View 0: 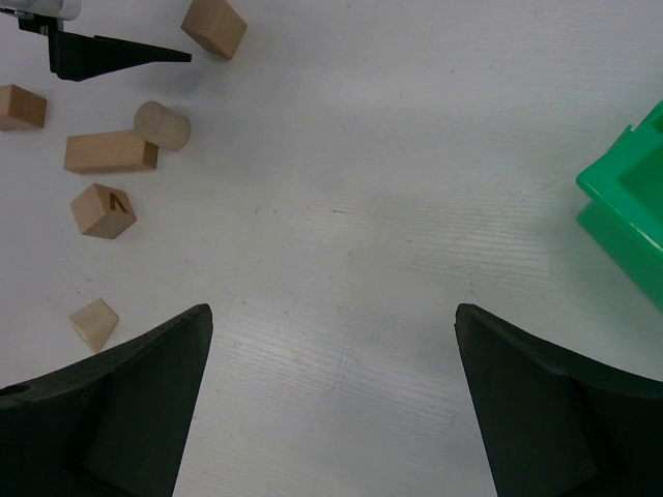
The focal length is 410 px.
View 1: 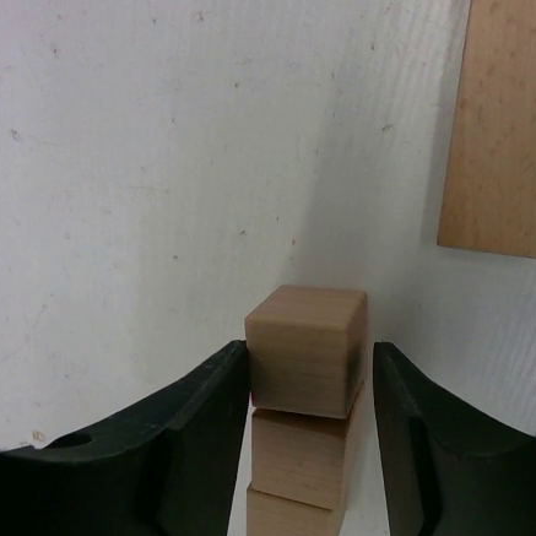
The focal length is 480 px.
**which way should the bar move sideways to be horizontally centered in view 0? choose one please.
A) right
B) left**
A)

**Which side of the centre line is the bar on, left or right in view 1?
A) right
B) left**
A)

